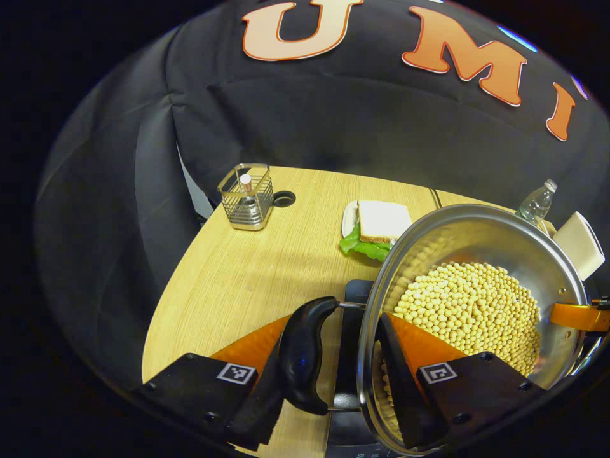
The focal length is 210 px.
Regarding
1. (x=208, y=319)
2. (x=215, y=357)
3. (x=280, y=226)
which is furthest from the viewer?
(x=280, y=226)

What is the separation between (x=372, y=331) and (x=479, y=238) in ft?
0.548

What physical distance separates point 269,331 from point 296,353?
0.100 ft

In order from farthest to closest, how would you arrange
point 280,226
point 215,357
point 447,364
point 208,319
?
point 280,226
point 208,319
point 215,357
point 447,364

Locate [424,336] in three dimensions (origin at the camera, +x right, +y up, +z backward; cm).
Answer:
(6.6, -7.2, -8.6)

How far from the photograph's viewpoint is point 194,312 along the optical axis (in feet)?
0.752

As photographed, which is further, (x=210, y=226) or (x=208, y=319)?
(x=210, y=226)

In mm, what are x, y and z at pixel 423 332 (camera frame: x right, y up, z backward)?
(69, -72, -91)

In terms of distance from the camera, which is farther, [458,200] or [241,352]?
[458,200]

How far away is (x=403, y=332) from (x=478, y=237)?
0.490ft

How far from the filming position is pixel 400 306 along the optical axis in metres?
0.151

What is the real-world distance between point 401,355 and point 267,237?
0.281 metres

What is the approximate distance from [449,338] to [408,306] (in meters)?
0.057

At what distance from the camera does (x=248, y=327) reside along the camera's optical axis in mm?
219

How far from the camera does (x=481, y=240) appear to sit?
6.08 inches

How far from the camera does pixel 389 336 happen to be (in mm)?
92

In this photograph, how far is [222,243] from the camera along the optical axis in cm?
31.8

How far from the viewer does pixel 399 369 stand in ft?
0.206

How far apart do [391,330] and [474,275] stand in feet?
0.483

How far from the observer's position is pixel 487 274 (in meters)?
0.153

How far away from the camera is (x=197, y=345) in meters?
0.194

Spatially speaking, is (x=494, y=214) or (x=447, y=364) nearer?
(x=447, y=364)

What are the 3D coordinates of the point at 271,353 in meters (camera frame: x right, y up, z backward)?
(-0.021, -0.073, -0.085)
